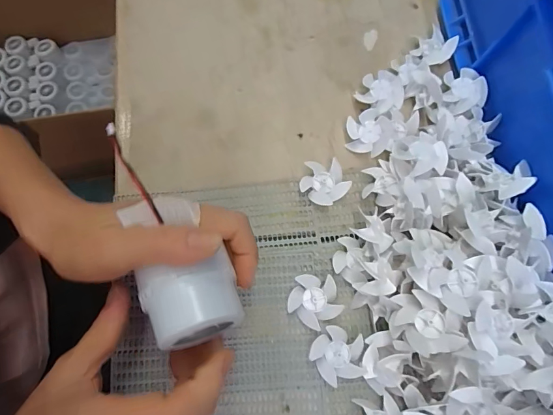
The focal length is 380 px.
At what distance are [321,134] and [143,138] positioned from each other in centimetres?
15.4

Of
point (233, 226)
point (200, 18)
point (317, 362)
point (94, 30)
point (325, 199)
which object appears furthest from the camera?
point (94, 30)

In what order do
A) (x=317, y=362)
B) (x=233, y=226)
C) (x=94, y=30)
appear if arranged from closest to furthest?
(x=233, y=226) → (x=317, y=362) → (x=94, y=30)

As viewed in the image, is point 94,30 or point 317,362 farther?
point 94,30

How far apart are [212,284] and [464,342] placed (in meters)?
0.159

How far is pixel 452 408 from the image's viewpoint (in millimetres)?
256

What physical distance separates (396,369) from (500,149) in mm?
197

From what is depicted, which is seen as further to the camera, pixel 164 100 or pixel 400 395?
pixel 164 100

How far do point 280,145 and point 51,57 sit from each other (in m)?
0.912

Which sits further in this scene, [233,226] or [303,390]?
[303,390]

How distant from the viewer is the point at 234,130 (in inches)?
12.97

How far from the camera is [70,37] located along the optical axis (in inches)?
37.93

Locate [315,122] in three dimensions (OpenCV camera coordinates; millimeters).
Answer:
(34, -74, 336)

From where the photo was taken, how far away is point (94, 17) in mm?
929

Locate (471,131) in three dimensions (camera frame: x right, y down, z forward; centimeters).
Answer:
(15.9, -6.3, 32.9)

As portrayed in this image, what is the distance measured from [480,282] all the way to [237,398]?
184mm

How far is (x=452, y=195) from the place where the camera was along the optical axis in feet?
0.961

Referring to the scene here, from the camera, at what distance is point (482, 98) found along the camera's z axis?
1.079 feet

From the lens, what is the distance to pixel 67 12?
897mm

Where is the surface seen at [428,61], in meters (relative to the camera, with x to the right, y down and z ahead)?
(0.133, -0.129, 0.349)

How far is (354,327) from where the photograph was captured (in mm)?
297

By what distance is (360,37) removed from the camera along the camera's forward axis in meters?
0.365

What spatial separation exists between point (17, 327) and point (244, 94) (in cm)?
31.1
